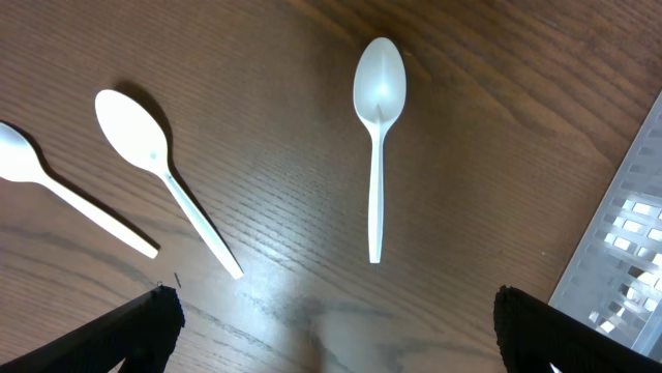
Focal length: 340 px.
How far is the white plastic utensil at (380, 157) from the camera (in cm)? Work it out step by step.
True size ≈ 16.8 cm
Endpoints: (380, 37), (380, 260)
Apparent size = 260 − 37 = 223 px
Depth = focal length × true size / apparent size = 340 × 16.8 / 223 = 25.6 cm
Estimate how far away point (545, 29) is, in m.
0.243
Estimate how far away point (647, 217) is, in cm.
23.6
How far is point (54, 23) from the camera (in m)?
0.239
